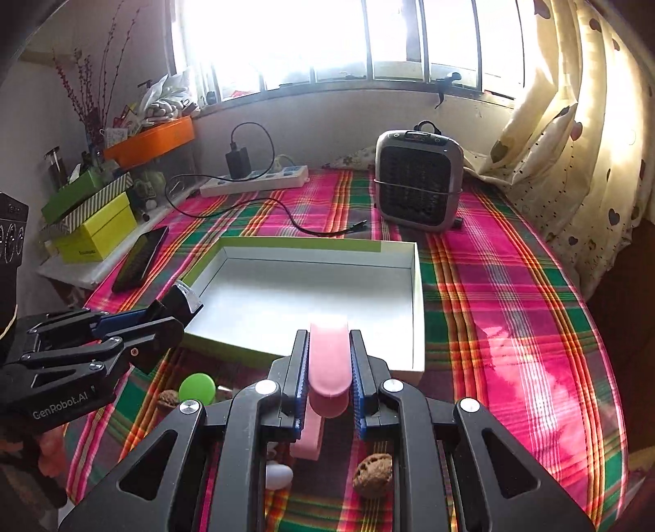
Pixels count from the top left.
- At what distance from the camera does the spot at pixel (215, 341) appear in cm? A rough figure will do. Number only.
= 18
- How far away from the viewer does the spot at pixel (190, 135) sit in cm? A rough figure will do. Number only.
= 55
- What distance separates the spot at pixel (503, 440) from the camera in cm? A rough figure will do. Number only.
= 5
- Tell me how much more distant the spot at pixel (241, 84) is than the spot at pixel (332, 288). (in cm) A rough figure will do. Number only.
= 26
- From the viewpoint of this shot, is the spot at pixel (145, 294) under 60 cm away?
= yes
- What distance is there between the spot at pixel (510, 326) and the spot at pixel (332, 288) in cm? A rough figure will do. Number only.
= 19
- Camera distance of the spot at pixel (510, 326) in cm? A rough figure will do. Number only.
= 20
